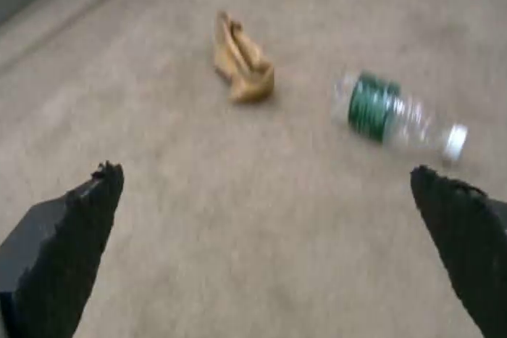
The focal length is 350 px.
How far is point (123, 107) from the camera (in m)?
0.618
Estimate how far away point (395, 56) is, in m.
0.643
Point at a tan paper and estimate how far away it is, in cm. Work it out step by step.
Location: (242, 61)
Endpoints: (218, 11), (260, 101)
Apparent size = sqrt((260 - 218)**2 + (101 - 11)**2) = 99 px
Physical size ~ 16.9 cm
Distance = focal length * physical size / apparent size = 350 * 16.9 / 99 = 59.7 cm
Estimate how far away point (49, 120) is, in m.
0.616
